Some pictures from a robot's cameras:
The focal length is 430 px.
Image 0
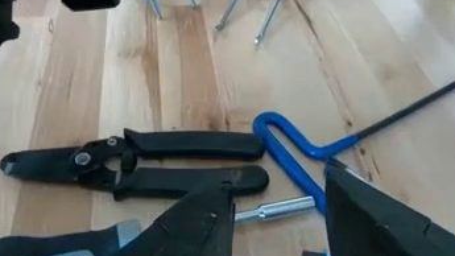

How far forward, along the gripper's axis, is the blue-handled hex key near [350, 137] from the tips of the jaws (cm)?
17.7cm

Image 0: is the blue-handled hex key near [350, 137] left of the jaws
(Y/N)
N

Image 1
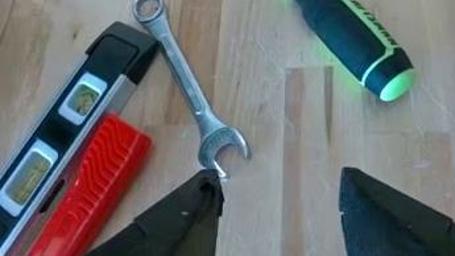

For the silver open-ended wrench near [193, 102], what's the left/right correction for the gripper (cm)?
4.2cm to the left

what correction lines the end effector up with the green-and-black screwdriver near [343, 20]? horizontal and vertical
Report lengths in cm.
4.1cm to the right, then 2.5cm up

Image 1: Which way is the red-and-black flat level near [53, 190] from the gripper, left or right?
left

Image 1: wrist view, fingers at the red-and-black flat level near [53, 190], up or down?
down

